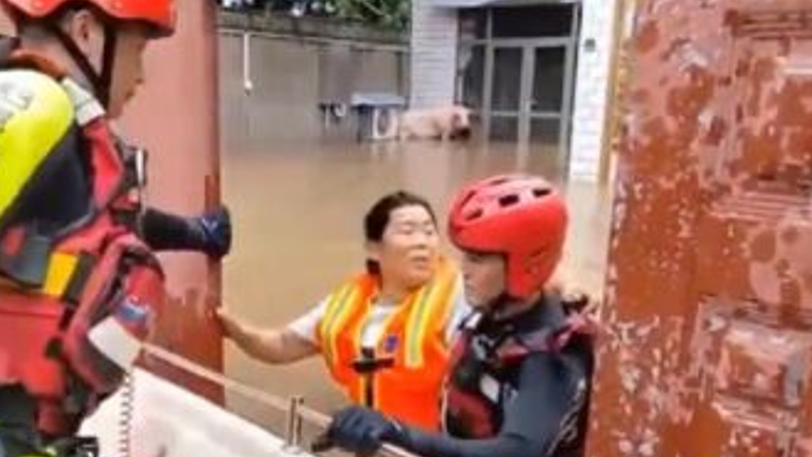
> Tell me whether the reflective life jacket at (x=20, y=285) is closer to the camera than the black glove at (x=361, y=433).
yes
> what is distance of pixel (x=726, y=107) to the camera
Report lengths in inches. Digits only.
60.1
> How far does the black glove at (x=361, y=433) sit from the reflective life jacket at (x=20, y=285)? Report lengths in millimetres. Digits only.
739
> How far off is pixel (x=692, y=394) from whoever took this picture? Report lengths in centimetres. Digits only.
163.2
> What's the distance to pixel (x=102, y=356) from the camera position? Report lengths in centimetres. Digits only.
153.2
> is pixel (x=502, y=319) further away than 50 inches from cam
yes
